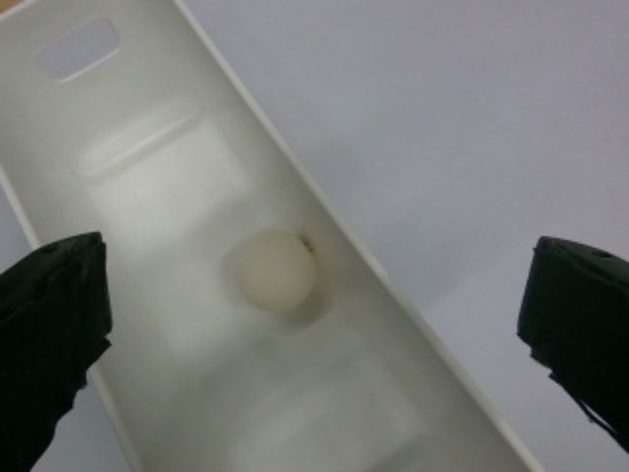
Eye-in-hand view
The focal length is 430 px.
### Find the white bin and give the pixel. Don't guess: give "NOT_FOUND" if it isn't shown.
(407,325)

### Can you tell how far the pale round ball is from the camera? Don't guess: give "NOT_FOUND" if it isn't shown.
I'd say 23 cm.

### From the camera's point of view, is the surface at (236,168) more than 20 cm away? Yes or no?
yes

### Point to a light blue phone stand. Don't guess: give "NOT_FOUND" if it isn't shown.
NOT_FOUND

